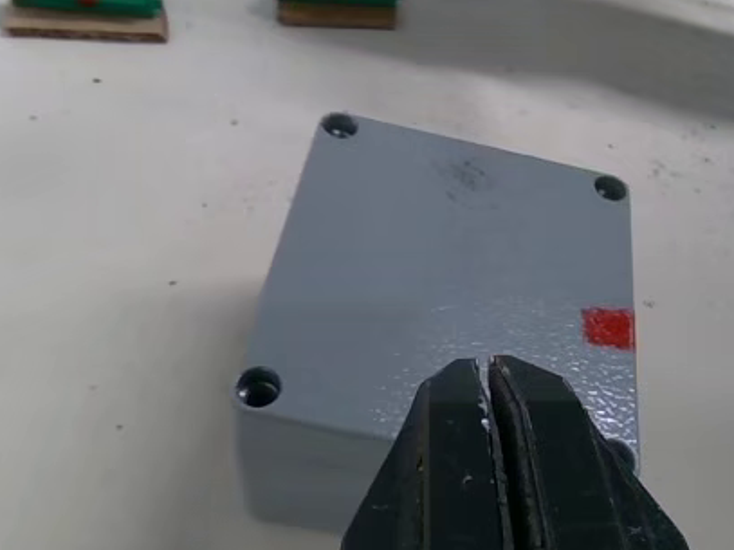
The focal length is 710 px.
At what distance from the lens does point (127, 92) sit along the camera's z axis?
0.24 meters

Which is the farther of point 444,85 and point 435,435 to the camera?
point 444,85

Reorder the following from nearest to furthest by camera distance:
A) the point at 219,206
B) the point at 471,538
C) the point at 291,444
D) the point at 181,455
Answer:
the point at 471,538 < the point at 291,444 < the point at 181,455 < the point at 219,206

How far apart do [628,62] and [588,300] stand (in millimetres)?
177

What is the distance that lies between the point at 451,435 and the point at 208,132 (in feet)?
0.58

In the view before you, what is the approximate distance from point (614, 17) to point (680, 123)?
0.06m

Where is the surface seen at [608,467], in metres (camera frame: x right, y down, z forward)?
(0.024, 0.019, 0.067)

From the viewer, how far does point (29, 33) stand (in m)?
0.25

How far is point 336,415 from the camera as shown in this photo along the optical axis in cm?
12.0

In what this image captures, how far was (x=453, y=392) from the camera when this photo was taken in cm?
8.0

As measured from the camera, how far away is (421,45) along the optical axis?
0.27 meters

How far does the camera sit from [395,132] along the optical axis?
0.16m

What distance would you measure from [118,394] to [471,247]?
92 millimetres

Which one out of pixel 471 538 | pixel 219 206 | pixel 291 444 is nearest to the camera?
pixel 471 538

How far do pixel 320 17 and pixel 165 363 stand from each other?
14.9 centimetres

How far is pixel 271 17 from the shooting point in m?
0.27

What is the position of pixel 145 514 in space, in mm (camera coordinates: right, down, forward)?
(-48, 52, 153)

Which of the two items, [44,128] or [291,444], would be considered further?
[44,128]

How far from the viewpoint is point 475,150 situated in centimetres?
15.8

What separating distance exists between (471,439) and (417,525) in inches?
0.46

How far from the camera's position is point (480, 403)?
78mm

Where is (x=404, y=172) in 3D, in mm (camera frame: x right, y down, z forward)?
(8, -22, 154)

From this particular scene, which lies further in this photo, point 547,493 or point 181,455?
point 181,455
